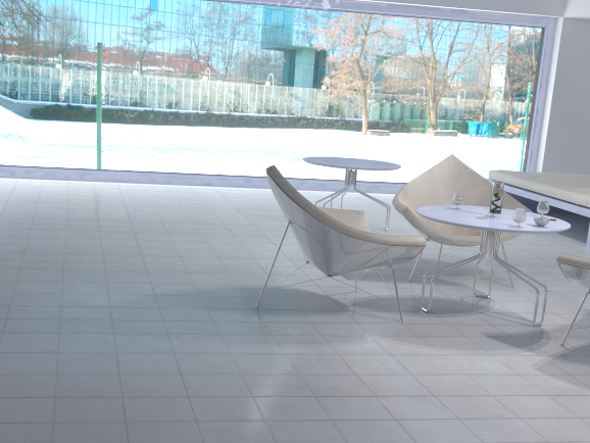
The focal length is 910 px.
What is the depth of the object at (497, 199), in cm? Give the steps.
Edge pixels: (499, 181), (494, 214)
Physical size ≈ 18.2 cm
Size in the image = sqrt((499 - 494)^2 + (214 - 181)^2) = 33 px
Depth = focal length * physical size / size in the image = 910 * 18.2 / 33 = 501.9 cm
